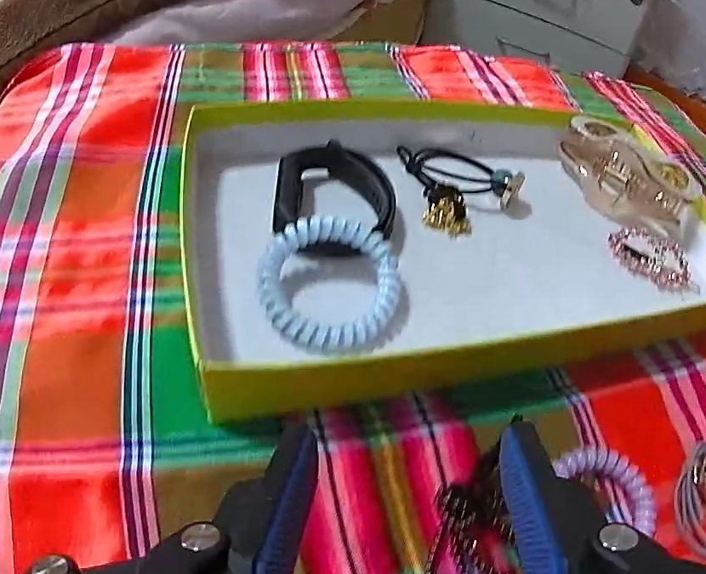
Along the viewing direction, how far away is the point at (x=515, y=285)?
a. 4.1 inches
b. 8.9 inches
b

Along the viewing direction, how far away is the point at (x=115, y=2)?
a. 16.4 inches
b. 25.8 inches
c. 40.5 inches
a

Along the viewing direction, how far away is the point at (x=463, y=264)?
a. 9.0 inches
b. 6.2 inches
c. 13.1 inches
a

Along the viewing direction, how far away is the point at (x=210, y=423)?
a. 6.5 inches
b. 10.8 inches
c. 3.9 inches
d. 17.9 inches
a

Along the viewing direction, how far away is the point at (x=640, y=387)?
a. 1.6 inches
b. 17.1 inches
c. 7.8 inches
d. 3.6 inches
c

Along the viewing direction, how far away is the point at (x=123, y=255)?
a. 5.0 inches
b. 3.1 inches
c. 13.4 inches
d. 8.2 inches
d

